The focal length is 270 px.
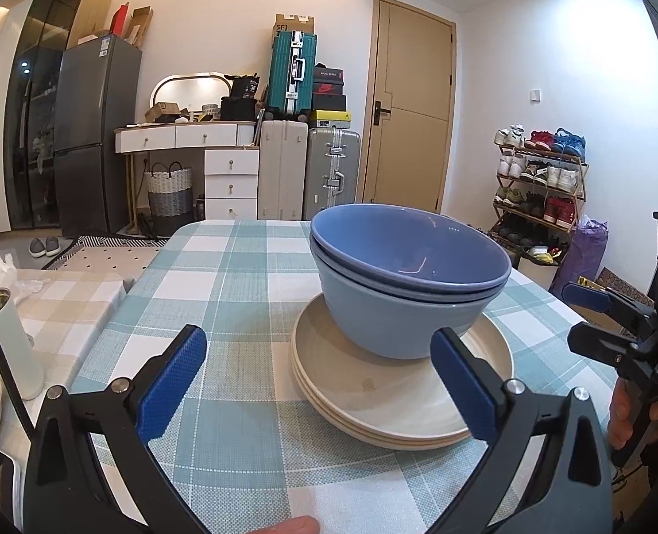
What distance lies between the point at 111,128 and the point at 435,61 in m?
3.004

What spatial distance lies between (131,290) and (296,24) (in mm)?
2265

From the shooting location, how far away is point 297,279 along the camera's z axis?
39.0cm

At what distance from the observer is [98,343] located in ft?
0.658

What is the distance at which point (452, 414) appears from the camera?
0.614 feet

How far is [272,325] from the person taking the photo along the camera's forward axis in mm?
293

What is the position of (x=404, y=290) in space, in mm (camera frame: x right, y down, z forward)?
(44, 14, 154)

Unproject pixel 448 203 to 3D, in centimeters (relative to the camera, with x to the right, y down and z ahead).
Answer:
(137.5, -70.7, 283.0)

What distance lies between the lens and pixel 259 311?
1.018 ft

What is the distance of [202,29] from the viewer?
129.1cm

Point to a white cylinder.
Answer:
[10, 338]

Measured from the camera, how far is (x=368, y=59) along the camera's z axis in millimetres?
1938

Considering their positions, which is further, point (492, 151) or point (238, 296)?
point (492, 151)

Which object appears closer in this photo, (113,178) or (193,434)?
(193,434)

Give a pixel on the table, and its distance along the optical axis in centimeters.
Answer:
(218, 290), 33.5 centimeters

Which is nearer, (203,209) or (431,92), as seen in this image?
(203,209)

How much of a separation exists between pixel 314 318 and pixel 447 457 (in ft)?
0.586

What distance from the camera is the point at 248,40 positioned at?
4.751 feet

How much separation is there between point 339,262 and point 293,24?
231.4cm
